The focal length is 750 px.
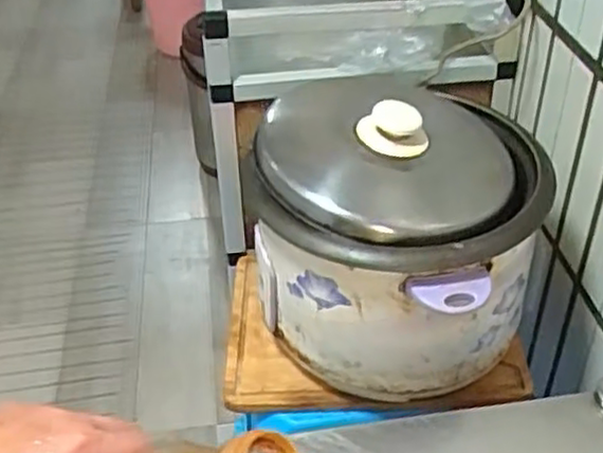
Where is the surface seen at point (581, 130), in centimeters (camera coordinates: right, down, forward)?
(31.8, -10.9, 83.2)

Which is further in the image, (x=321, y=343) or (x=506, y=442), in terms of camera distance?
(x=321, y=343)

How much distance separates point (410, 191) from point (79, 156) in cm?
150.2

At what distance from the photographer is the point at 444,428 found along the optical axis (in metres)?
0.67

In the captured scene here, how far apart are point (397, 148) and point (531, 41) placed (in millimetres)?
351

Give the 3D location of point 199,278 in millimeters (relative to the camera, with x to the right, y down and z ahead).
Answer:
(-219, 112, 1638)

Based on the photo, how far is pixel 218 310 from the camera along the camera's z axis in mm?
1543

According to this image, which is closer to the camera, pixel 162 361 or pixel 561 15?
pixel 561 15

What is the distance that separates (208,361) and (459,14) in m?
0.85

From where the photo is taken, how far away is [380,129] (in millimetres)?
723

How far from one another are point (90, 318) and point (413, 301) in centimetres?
102.9

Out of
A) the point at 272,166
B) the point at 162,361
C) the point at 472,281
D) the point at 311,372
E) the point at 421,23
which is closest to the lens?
the point at 472,281

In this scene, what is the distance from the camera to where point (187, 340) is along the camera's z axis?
59.15 inches

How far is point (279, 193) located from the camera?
2.272ft

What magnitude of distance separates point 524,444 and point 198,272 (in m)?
1.09

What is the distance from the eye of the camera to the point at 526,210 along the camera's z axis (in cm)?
66.5

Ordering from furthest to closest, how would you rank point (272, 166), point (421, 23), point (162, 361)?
point (162, 361) > point (421, 23) > point (272, 166)

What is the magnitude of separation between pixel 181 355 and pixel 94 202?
0.59m

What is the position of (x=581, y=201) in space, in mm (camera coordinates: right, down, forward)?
(325, -29, 856)

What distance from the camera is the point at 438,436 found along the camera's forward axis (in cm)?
66.7

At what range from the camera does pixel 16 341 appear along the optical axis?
1499 millimetres

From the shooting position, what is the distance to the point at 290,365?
82.0cm

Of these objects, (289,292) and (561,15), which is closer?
(289,292)
